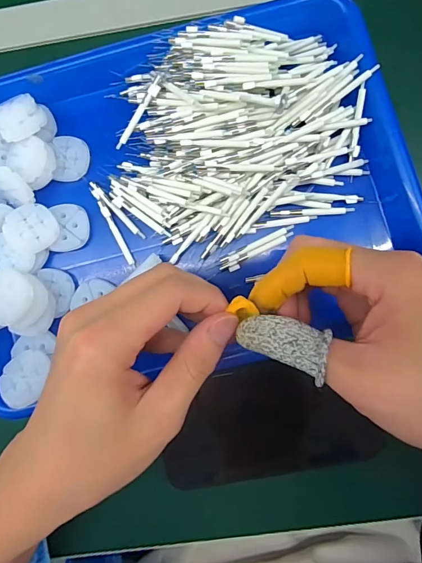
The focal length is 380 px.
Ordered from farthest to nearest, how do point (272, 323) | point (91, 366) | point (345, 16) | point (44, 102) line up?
point (44, 102)
point (345, 16)
point (272, 323)
point (91, 366)

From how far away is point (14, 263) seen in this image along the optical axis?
0.27 m

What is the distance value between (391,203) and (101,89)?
0.23m

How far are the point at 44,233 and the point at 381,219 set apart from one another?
0.24 metres

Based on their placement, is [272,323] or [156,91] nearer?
[272,323]

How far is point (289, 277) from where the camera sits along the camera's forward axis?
189mm

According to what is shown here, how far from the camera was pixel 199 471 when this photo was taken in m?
0.49

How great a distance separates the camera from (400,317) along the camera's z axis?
0.17m

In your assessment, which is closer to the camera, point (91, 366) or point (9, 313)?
point (91, 366)

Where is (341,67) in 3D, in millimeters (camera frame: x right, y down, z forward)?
(94, -154, 250)

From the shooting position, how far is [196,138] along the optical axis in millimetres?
241

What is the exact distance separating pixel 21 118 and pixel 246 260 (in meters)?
0.19

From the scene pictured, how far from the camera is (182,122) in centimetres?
24.4

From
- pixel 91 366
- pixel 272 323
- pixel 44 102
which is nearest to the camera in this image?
pixel 91 366

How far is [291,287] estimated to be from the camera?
190mm

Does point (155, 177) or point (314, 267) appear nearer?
point (314, 267)

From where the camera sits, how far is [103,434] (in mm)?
180

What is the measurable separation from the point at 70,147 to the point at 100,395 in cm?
19.1

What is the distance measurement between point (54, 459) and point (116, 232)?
0.490 ft

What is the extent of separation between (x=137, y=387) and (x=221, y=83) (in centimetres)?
19.6

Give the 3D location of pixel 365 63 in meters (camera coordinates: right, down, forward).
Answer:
(0.109, -0.154, 0.246)

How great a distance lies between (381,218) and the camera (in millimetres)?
276

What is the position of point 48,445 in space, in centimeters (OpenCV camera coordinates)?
(-7.3, 7.2, 18.1)
